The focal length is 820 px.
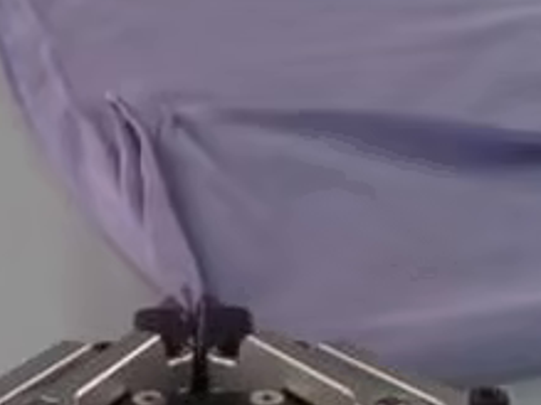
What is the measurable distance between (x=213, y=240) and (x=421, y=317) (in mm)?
69

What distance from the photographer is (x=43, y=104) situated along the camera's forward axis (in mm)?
291

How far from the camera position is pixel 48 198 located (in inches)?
10.28

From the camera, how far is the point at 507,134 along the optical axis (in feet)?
1.10

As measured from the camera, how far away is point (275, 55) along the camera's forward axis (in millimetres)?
358

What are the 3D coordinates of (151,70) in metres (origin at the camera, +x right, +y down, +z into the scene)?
(-0.048, -0.054, 0.326)

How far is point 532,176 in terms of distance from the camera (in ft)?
1.05

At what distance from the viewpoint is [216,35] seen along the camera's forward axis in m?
0.36

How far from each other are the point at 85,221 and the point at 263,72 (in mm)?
120

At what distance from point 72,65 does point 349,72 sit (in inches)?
4.71

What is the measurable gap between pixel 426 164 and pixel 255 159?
0.216 feet

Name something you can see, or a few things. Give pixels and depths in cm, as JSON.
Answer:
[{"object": "fabric", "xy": [463, 122], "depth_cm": 32.9}]

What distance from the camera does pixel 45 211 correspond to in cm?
25.6

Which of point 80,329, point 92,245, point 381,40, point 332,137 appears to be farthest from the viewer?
point 381,40

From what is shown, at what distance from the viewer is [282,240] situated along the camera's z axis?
0.28 meters

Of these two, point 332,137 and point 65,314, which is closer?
point 65,314

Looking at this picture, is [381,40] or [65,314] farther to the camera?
[381,40]

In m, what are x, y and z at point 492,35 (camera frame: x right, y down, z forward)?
(0.107, -0.082, 0.412)
